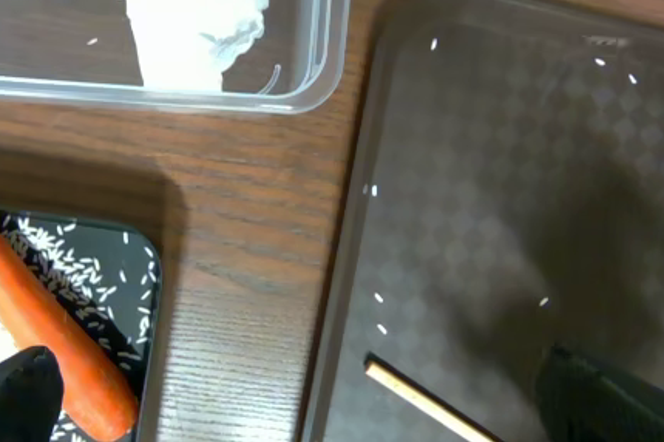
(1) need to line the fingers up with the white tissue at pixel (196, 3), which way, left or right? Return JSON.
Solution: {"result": "left"}
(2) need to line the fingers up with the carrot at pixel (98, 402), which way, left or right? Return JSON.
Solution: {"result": "left"}
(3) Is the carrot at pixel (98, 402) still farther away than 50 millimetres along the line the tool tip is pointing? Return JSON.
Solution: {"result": true}
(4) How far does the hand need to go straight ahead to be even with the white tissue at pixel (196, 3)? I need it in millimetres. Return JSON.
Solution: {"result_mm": 192}
